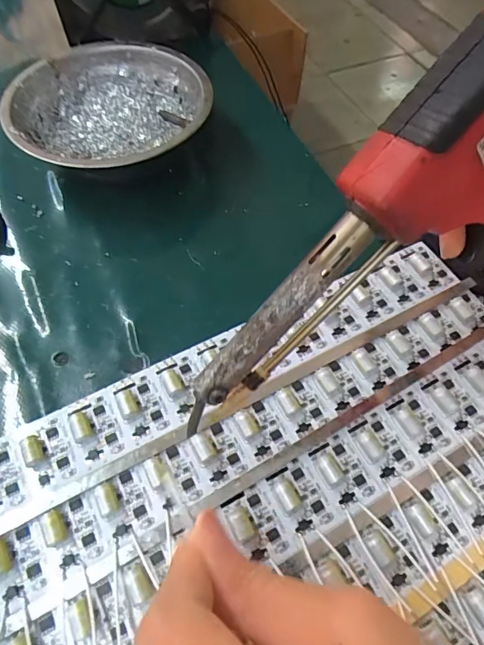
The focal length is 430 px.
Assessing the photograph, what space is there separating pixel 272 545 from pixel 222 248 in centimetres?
16.4

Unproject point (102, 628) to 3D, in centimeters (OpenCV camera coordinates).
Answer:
(-5.3, 11.6, 16.8)

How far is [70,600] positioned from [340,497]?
0.116 meters

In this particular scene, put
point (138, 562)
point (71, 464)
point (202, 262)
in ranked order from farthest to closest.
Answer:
point (202, 262), point (71, 464), point (138, 562)

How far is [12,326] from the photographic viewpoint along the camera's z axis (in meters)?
0.238

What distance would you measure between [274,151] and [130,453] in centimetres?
22.5

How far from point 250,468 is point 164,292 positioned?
0.358ft

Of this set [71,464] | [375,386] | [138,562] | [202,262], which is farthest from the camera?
[202,262]

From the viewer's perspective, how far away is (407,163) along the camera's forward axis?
0.126 metres

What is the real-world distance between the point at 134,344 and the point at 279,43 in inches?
35.32

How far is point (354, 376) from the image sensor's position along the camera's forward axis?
22.1 centimetres

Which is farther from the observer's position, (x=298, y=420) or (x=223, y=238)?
(x=223, y=238)

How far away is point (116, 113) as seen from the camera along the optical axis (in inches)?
11.81

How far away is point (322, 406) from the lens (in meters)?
0.213

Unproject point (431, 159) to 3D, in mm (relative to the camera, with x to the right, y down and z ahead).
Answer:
(55, -47, 125)

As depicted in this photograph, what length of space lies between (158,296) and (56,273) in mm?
64

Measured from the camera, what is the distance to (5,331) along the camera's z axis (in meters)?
0.237

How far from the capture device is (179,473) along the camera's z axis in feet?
0.643

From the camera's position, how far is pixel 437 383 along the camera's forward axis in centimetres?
22.0

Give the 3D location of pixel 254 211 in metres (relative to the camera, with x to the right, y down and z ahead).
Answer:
(0.008, -0.073, 0.283)

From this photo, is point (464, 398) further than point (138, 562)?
Yes

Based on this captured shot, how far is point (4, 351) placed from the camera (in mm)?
231

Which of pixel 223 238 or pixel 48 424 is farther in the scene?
pixel 223 238
